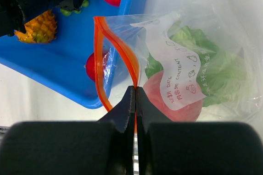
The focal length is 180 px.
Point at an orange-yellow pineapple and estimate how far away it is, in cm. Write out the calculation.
Pixel: (37, 30)
Edges: (22, 42), (56, 21)
Size in the image = √((56 - 22)² + (42 - 21)²) = 40 px
Actual size ≈ 9.6 cm
Distance = focal length × actual size / size in the image = 180 × 9.6 / 40 = 43.2 cm
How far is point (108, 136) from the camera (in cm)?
3.4
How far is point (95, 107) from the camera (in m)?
0.323
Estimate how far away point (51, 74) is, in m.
0.402
